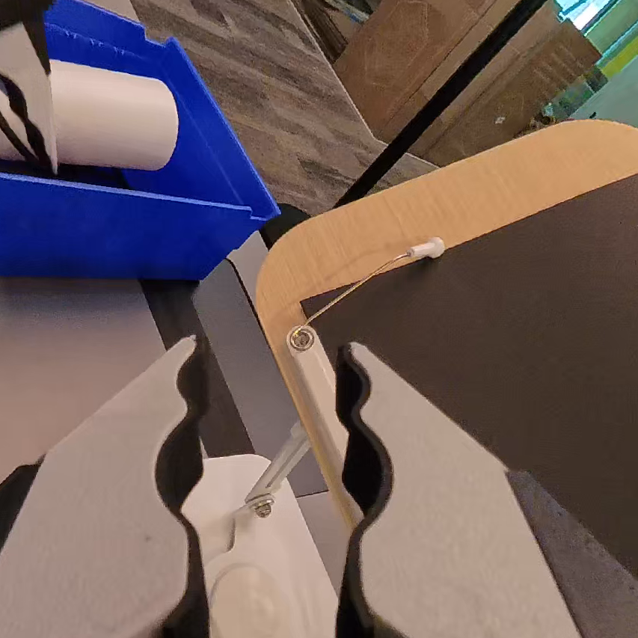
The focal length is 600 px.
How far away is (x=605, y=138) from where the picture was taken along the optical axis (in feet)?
1.169

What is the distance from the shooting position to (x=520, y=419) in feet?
0.911

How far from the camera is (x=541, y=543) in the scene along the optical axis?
0.262ft

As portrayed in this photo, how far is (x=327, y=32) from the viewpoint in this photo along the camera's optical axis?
3.978 meters

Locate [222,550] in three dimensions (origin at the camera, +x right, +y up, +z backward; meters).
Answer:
(-0.065, -0.161, -0.385)

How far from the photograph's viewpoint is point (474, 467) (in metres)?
0.093

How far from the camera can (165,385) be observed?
0.364 ft

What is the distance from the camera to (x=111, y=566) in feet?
0.232

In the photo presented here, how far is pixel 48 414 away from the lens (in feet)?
1.215

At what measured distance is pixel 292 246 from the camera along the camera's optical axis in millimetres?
332
